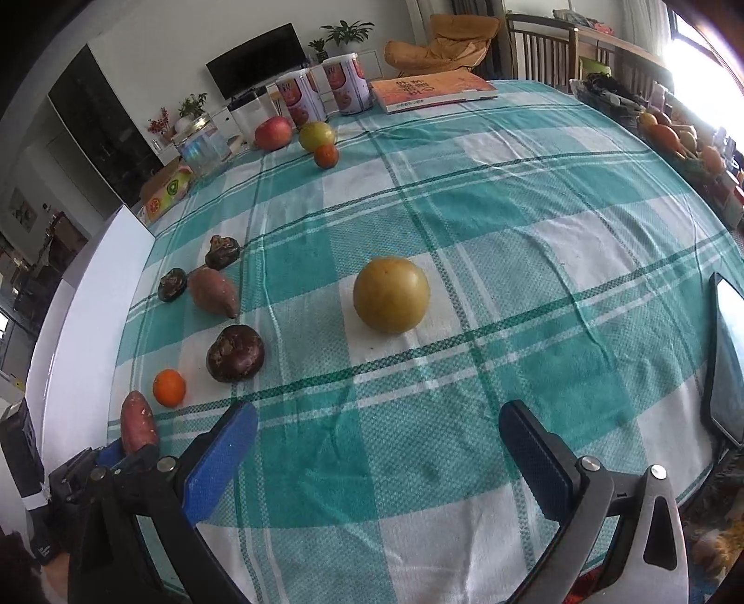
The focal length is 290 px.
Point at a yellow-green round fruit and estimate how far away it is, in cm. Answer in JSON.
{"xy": [392, 293], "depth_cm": 16.4}
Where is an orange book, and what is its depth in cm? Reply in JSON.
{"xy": [432, 88], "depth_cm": 37.3}
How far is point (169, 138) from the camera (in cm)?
194.7
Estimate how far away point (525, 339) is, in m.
0.167
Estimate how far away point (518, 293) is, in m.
0.183
